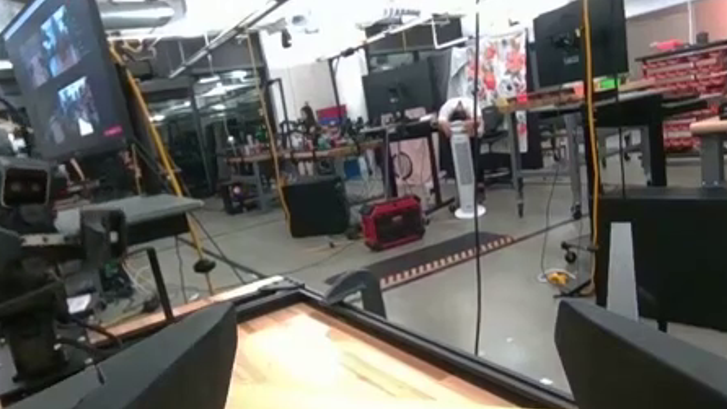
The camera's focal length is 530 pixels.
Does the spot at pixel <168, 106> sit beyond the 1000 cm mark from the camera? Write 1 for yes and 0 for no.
0
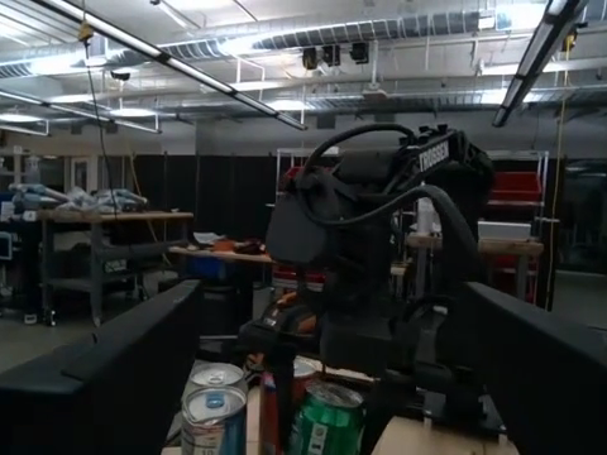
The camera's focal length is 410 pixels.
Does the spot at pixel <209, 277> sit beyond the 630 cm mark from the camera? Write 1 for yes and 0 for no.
0
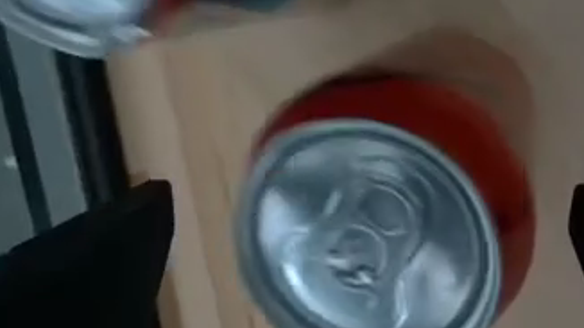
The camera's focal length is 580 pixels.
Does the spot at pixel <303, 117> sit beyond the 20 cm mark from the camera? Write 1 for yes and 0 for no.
0
